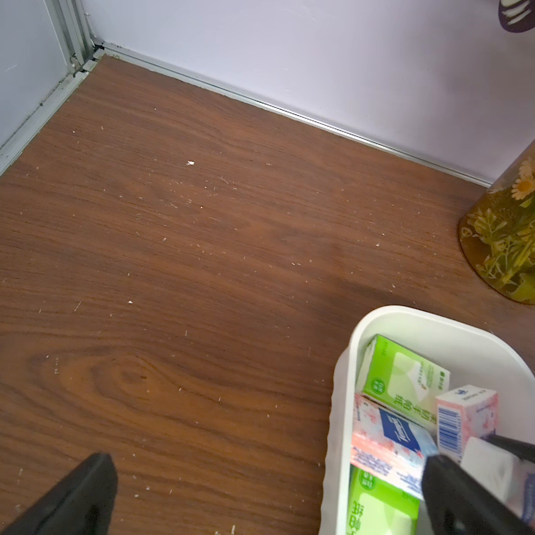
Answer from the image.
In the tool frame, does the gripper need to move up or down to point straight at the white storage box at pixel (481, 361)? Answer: Down
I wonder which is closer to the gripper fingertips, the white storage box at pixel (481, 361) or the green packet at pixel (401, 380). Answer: The green packet
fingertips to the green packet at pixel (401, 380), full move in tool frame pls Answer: 10.8 cm to the right, 9.2 cm down, 13.5 cm forward
